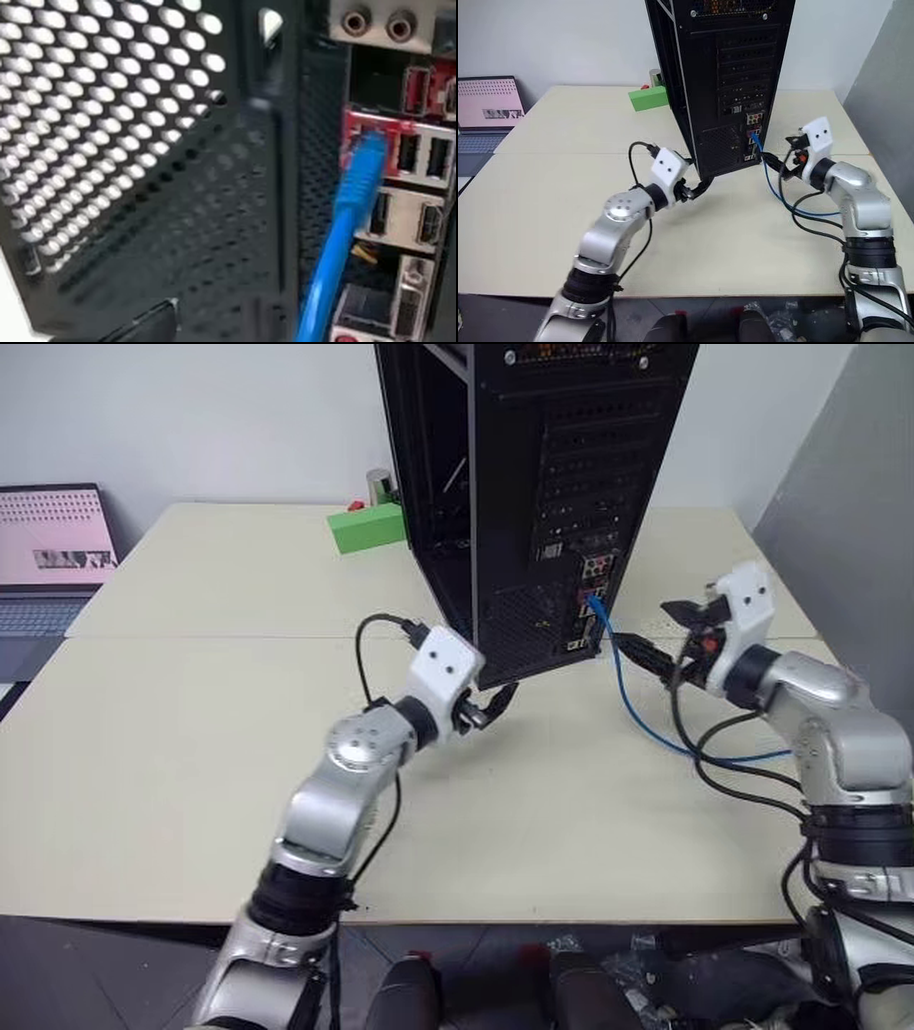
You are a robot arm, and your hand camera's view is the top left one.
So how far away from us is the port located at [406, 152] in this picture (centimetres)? That's 18 cm.
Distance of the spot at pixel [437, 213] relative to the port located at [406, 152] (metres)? Roughly 0.02 m in a straight line.
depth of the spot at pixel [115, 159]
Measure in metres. 0.22 m.
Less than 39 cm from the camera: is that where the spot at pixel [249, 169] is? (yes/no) Yes
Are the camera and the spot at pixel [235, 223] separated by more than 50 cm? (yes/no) No
